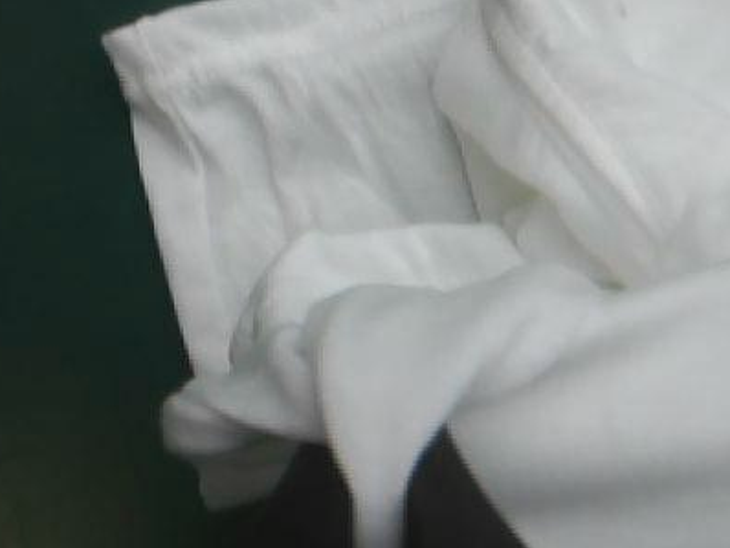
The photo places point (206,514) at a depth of 9.4 inches.
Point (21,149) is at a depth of 9.5 inches.
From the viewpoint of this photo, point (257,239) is 9.0 inches away.
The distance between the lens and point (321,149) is 9.0 inches.
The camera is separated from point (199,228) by 9.1 inches.
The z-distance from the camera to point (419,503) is 3.7 inches.
